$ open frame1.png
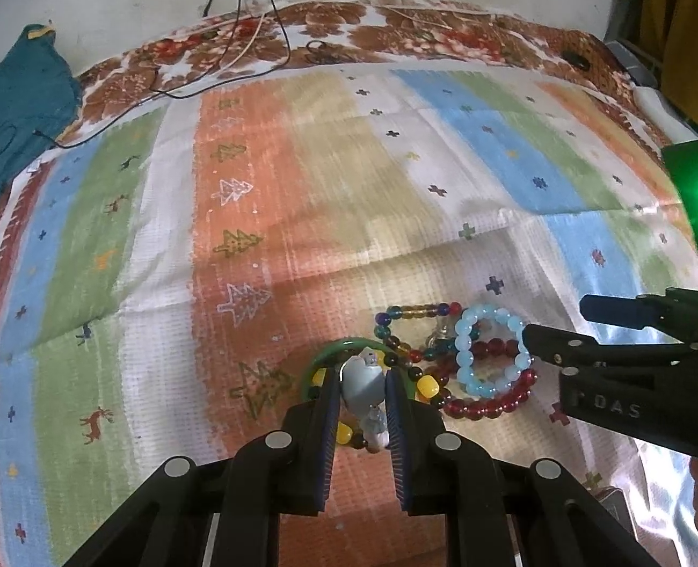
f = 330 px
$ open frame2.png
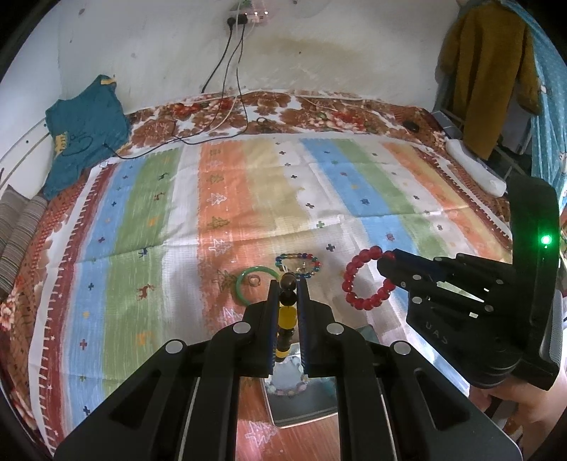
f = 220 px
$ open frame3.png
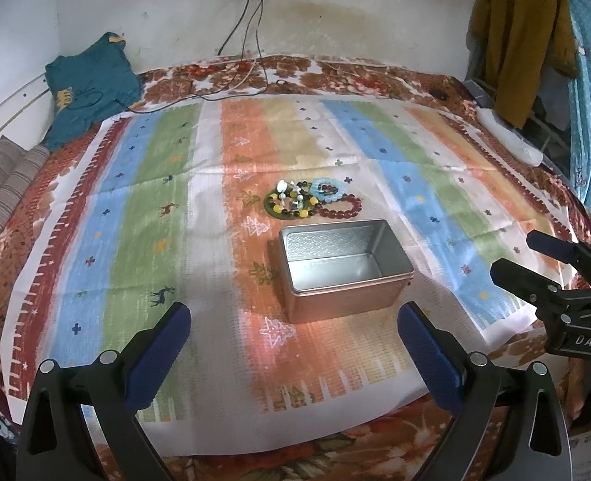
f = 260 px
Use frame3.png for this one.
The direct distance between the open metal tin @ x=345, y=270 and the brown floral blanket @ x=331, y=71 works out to 92.8 cm.
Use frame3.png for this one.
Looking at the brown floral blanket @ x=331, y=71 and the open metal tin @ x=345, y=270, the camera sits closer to the open metal tin.
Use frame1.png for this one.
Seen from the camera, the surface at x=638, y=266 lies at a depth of 26.8 cm.
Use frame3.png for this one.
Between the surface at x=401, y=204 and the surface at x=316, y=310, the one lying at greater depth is the surface at x=401, y=204.
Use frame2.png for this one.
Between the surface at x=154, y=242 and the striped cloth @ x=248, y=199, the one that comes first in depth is the surface at x=154, y=242.
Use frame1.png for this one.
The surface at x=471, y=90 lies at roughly 46.7 cm from the camera.
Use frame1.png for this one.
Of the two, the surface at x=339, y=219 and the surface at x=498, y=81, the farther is the surface at x=498, y=81.
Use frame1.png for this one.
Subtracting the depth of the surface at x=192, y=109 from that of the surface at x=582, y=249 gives -13.3 cm.
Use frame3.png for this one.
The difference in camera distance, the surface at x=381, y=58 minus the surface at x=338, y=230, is 64.7 cm.
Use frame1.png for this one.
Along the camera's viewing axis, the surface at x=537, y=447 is 17.7 cm out.
